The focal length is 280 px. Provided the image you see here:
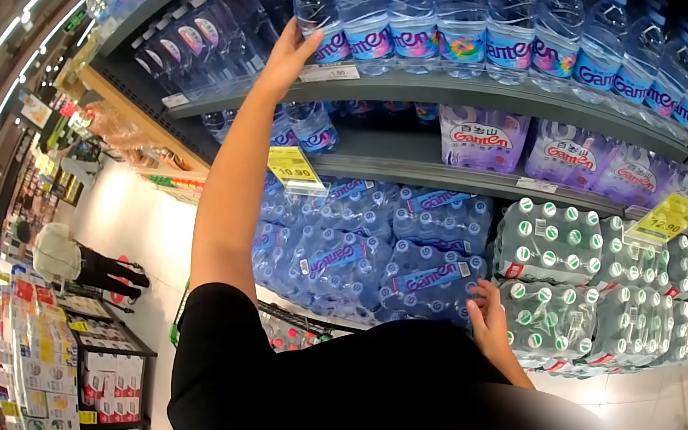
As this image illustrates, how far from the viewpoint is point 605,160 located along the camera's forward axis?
15.21 inches

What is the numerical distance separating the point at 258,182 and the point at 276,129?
41.0cm

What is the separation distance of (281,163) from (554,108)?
2.271 feet

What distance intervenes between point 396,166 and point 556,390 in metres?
1.614

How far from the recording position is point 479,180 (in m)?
0.641

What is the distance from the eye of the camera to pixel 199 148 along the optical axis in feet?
2.711

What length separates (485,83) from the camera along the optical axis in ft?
1.189

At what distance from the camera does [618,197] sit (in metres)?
0.459

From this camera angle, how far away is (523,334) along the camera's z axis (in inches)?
18.30

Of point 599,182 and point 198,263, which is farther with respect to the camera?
point 599,182

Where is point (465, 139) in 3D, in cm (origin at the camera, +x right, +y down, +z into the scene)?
(25.3, -16.0, 53.8)

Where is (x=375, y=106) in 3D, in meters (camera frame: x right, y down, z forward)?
(0.087, -0.312, 0.767)

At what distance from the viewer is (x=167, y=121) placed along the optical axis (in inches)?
26.98

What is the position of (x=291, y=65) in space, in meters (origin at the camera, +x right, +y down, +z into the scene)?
(-0.077, -0.218, 0.366)

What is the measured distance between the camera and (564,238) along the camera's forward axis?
48.0cm

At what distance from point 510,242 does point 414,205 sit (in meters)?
0.283

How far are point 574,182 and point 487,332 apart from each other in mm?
416

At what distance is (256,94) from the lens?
364 millimetres

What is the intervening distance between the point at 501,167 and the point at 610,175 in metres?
0.283
